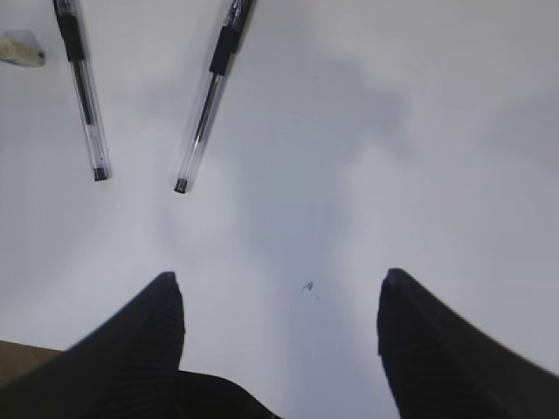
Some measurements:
The camera depth at the surface at (398, 128) is 11 in.
The camera is separated from the surface at (178, 309) by 4 in.
From the lens, the surface at (64, 169) is about 12 in away.
Between the surface at (59, 77) and the surface at (546, 124), the object deeper in the scene is the surface at (59, 77).
The surface at (396, 44) has a depth from the camera of 11 in.
From the surface at (396, 44) to the surface at (178, 309) it is 9 in.
